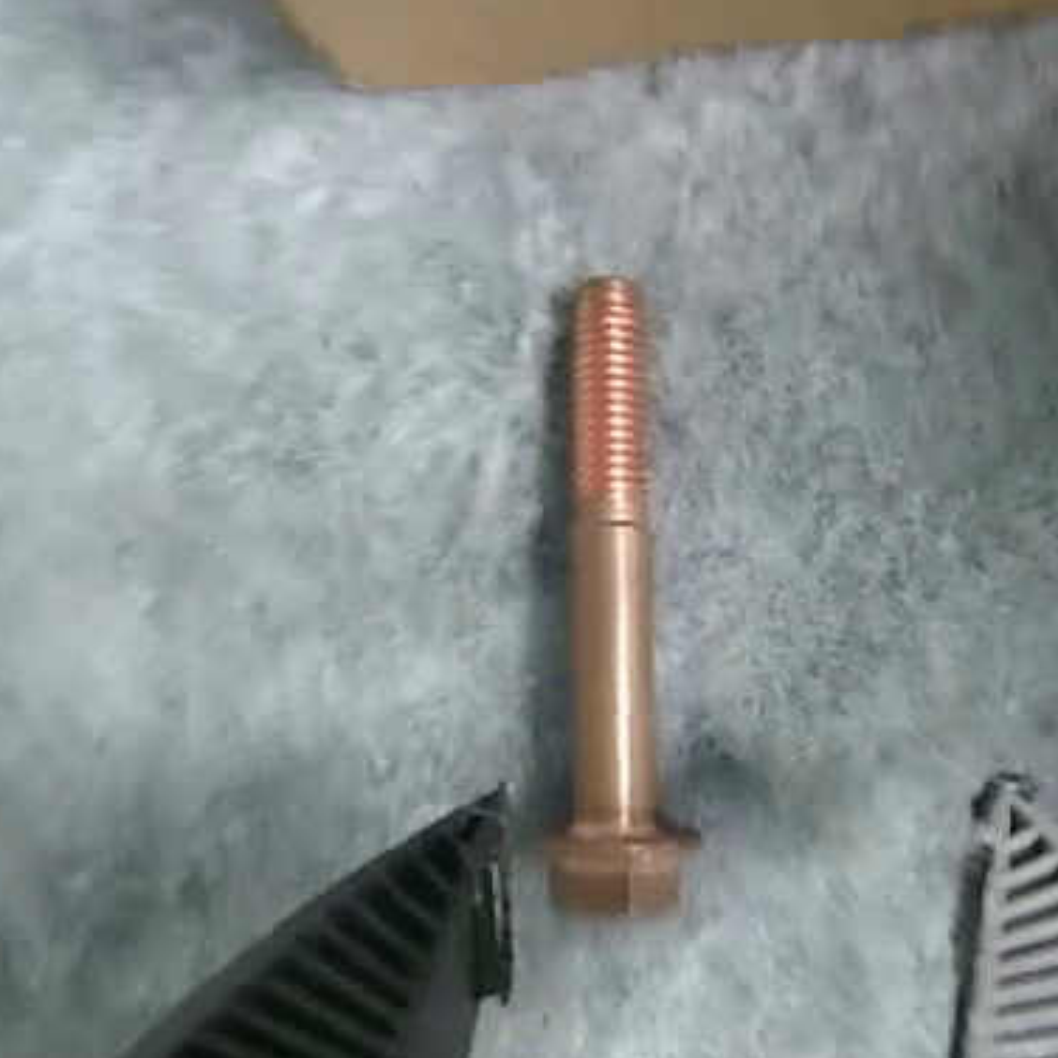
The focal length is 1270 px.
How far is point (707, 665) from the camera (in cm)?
15.1
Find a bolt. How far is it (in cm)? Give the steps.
Location: (614, 597)
Edges: (619, 911), (641, 301)
Span in the image = √((641 − 619)² + (911 − 301)²) = 610 px
Physical span ≈ 6.9 cm
Depth = focal length × physical span / span in the image = 1270 × 6.9 / 610 = 14.4 cm
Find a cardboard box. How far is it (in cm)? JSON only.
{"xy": [814, 7], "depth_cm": 14.4}
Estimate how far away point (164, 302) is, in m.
0.16
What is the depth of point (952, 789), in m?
0.15
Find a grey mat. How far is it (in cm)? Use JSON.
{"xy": [29, 572], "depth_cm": 16.5}
